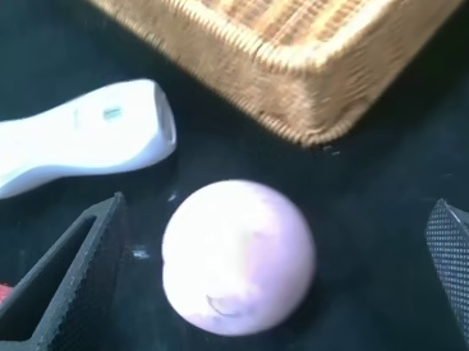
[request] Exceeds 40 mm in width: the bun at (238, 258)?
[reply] Yes.
